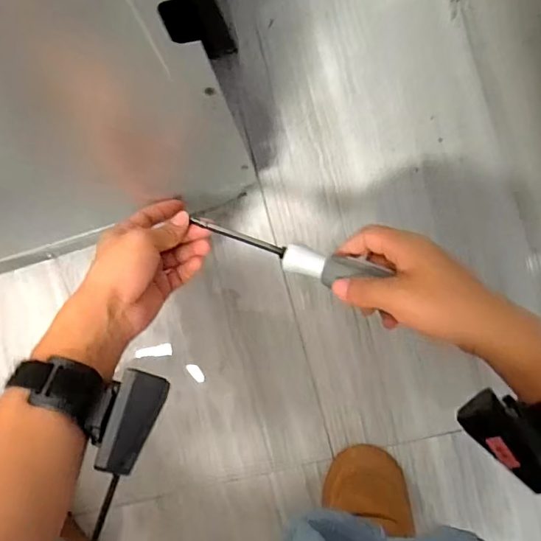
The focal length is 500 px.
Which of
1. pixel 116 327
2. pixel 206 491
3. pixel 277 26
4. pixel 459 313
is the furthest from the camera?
pixel 206 491

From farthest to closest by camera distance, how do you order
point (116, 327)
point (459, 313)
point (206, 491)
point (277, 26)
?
point (206, 491) → point (277, 26) → point (116, 327) → point (459, 313)

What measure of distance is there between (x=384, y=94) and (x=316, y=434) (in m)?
0.369

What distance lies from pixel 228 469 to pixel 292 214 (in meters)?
0.293

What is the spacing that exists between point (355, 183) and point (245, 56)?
171 mm

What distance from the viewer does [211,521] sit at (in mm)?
569

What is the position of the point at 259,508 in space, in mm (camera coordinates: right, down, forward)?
(-12, 269, 567)

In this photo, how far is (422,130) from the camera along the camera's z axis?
0.511 meters

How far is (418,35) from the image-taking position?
0.501m

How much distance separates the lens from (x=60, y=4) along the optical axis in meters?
0.440

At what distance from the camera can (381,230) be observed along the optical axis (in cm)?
37.3

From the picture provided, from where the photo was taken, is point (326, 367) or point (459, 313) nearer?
point (459, 313)

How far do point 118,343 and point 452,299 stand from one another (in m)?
0.240

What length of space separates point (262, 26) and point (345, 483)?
47.6cm

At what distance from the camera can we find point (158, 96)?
1.502ft

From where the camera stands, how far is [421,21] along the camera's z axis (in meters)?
0.499

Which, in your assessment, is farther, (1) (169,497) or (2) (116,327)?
(1) (169,497)

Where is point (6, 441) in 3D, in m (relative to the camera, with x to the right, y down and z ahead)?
(-0.155, 0.100, 0.295)

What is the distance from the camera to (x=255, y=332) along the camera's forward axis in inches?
21.75

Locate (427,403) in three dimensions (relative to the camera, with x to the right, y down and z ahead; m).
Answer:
(0.168, 0.142, 0.537)

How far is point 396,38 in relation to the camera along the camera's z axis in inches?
19.78

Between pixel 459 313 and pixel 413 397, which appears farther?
pixel 413 397

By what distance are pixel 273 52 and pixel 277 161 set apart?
10.8cm
